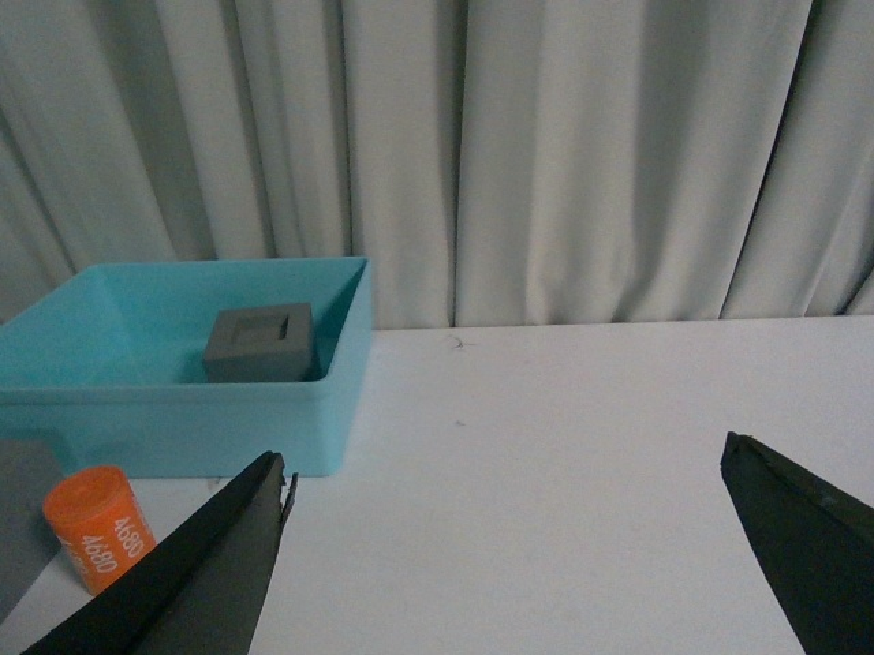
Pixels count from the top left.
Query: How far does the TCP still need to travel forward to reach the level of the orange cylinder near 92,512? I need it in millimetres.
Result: 157 millimetres
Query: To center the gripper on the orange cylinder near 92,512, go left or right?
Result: left
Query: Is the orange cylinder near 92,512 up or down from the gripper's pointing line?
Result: down
